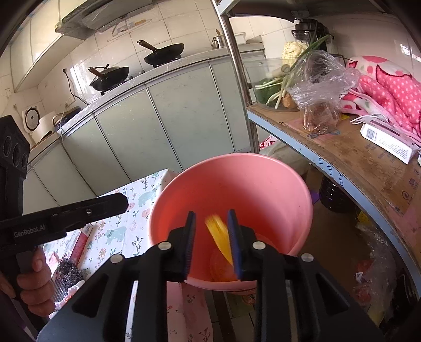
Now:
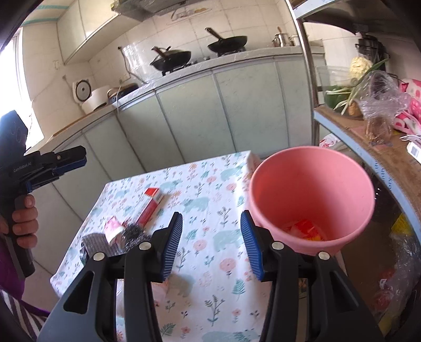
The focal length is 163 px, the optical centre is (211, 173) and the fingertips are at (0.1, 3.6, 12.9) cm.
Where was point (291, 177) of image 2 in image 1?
[212, 193]
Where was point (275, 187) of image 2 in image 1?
[194, 206]
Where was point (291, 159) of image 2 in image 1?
[208, 172]
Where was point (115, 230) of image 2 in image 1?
[54, 266]
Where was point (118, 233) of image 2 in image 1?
[55, 269]
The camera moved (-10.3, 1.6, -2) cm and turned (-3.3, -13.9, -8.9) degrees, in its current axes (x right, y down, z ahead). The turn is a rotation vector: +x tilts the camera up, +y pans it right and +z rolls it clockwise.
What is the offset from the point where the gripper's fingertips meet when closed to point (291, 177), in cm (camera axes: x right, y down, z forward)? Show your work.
In image 1: (212, 193)
Lens distortion: too large to triangulate
Depth: about 33.1 cm
Right of the camera: about 17.9 cm
Down from the camera: about 0.9 cm
From the fingertips = (right, down, depth) - fingertips = (17.9, 0.9, 33.1) - (0.1, 3.6, 12.9) = (17.8, -2.7, 20.2) cm
Between the fingers? no
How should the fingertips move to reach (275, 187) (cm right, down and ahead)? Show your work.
In image 1: (194, 206)
Lens distortion: too large to triangulate
Depth: about 32.3 cm
Right of the camera: about 13.6 cm
Down from the camera: about 2.8 cm
From the fingertips = (right, down, depth) - fingertips = (13.6, 2.8, 32.3) - (0.1, 3.6, 12.9) = (13.5, -0.8, 19.4) cm
Between the fingers? no
